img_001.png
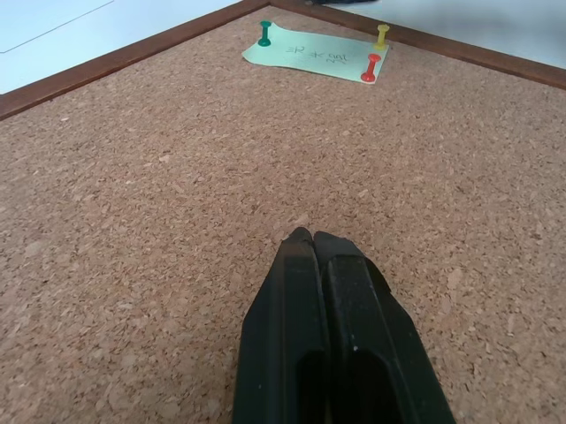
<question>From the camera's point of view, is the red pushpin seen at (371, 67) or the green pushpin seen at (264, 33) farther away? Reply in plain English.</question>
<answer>Of the two, the green pushpin seen at (264, 33) and the red pushpin seen at (371, 67), the farther is the green pushpin.</answer>
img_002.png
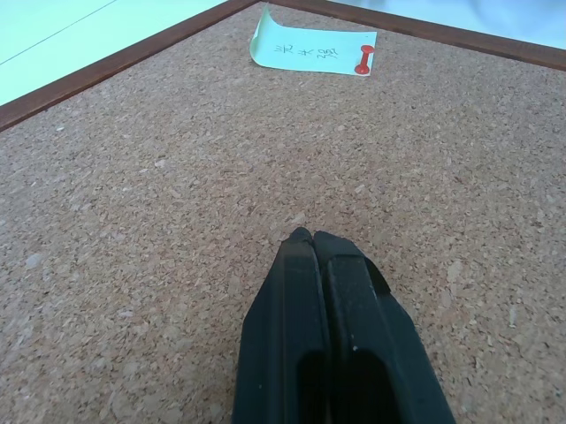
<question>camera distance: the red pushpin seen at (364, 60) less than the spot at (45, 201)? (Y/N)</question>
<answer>N</answer>
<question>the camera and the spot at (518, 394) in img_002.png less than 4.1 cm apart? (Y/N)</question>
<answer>N</answer>
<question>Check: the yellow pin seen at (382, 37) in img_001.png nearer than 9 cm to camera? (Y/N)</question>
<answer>N</answer>
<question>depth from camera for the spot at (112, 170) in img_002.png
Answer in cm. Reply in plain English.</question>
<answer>The z-distance from the camera to the spot at (112, 170) in img_002.png is 13.9 cm.</answer>
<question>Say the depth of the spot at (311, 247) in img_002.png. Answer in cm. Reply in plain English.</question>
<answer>The estimated depth of the spot at (311, 247) in img_002.png from the camera is 8.6 cm.</answer>
